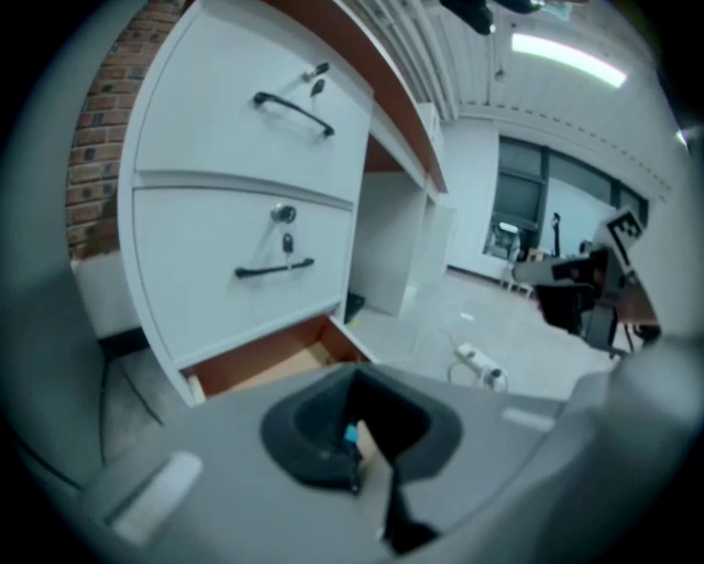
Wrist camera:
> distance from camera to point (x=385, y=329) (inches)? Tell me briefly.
Relative to the camera, point (x=385, y=329) sits at a depth of 28.7in.
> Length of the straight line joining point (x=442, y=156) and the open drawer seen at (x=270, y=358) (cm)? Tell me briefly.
A straight line from point (x=442, y=156) to the open drawer seen at (x=270, y=358) would be 292.7cm long.
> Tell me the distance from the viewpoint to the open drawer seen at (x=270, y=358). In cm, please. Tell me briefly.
The open drawer seen at (x=270, y=358) is at a depth of 28.9cm.
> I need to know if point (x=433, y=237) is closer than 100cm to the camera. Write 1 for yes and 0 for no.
0
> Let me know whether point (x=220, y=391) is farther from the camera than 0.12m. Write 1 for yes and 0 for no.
1
